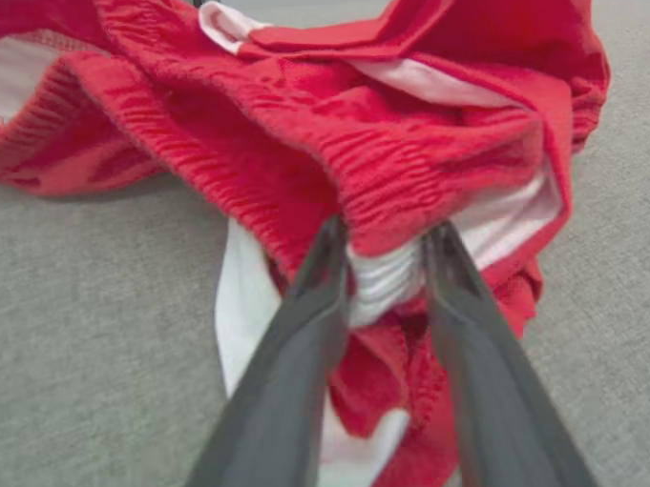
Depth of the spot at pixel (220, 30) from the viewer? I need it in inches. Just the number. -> 6.3
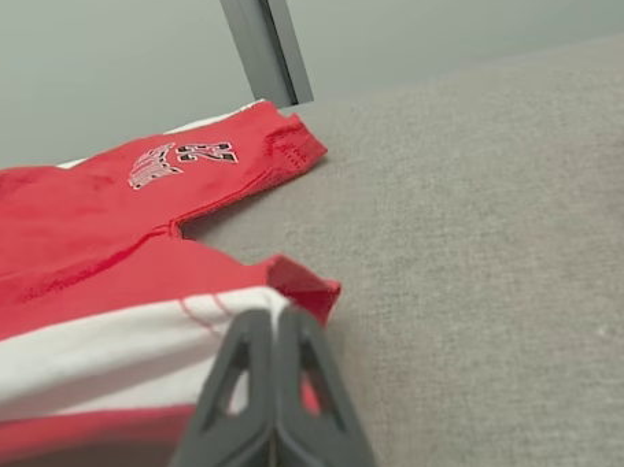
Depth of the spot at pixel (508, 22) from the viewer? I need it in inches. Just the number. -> 26.8
